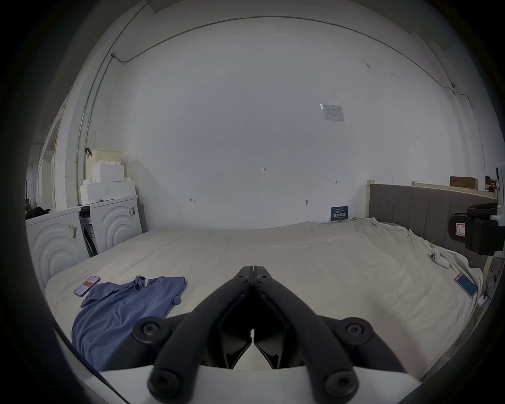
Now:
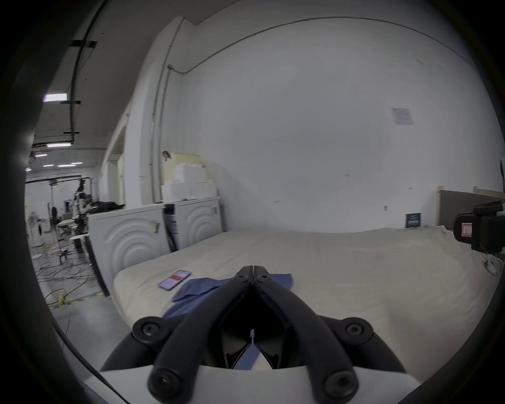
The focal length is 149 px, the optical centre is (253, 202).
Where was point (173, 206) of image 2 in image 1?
[89, 208]
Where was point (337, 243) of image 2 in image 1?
[250, 241]
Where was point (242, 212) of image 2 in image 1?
[160, 211]
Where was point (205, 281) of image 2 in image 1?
[108, 285]
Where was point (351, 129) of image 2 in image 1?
[272, 124]
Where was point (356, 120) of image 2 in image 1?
[279, 115]
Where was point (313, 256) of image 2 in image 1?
[218, 257]
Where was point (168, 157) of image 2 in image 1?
[90, 154]
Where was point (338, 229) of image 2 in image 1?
[256, 226]
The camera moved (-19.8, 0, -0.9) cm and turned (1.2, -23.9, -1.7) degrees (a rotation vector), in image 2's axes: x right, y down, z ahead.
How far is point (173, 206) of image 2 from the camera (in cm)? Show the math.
Same point in image 1: (89, 208)
Lens distortion: too large to triangulate
Estimated depth ≈ 104.4 cm
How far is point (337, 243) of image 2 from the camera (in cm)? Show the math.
Same point in image 1: (250, 241)
Lens distortion: too large to triangulate
Estimated depth ≈ 81.2 cm
